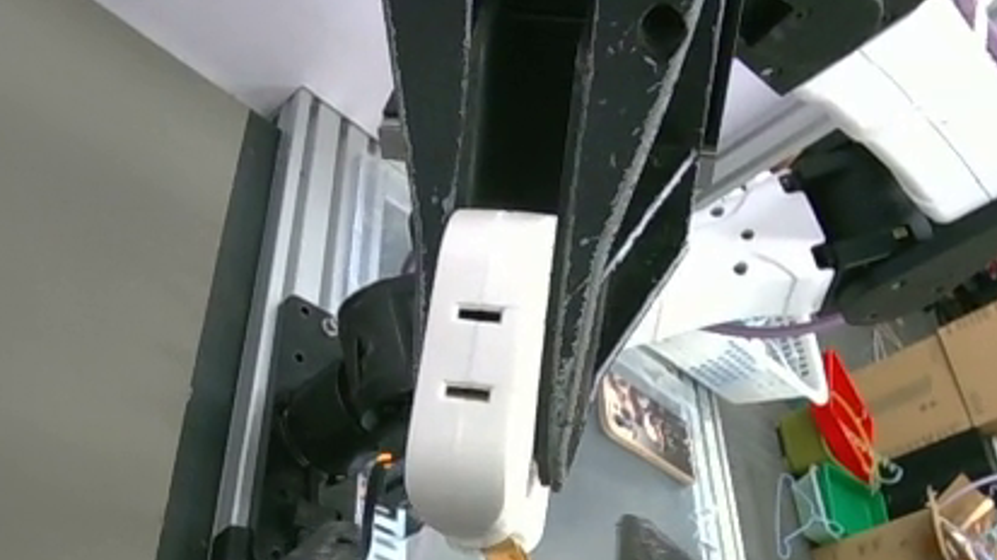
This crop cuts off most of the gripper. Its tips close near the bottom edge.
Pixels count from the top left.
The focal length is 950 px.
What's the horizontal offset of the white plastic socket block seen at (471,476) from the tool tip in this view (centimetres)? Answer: 0.2 centimetres to the left, roughly.
